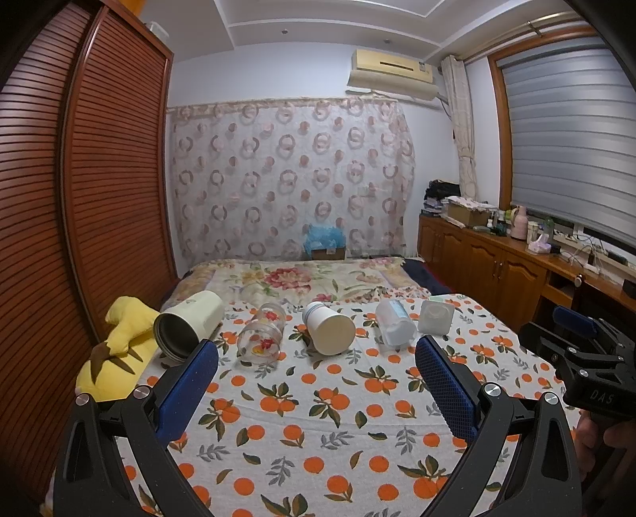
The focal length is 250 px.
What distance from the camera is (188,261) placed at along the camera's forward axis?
2185 mm

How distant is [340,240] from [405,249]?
69.9cm

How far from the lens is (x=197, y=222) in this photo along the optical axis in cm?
208.0

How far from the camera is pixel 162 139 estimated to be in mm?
1017

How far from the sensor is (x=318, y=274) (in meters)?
1.423

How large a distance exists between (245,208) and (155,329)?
1.950 meters

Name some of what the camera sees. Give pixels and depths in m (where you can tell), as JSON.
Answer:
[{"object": "square frosted cup", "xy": [435, 316], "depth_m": 0.401}, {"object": "cream tumbler", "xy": [189, 324], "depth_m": 0.310}, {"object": "yellow plush toy", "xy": [115, 358], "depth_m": 0.396}, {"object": "white paper cup", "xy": [328, 326], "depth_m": 0.354}, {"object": "clear plastic cup", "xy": [393, 326]}, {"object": "orange-print bedspread", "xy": [318, 418], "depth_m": 0.256}]

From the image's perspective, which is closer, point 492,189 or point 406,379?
point 406,379

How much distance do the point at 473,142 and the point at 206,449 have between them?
264.0 centimetres

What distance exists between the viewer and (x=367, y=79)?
1676mm

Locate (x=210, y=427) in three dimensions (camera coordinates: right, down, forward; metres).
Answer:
(-0.129, 0.188, 0.229)

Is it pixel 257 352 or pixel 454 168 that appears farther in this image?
pixel 454 168

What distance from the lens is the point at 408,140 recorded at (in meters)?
2.028

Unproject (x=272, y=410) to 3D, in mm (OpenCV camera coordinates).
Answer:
(-56, 174, 266)

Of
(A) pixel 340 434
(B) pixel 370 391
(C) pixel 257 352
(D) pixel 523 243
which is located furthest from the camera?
(D) pixel 523 243

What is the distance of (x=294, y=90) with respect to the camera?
1.802 m

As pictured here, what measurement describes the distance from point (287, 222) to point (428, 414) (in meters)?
2.102

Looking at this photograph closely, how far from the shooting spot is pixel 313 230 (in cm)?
224.3
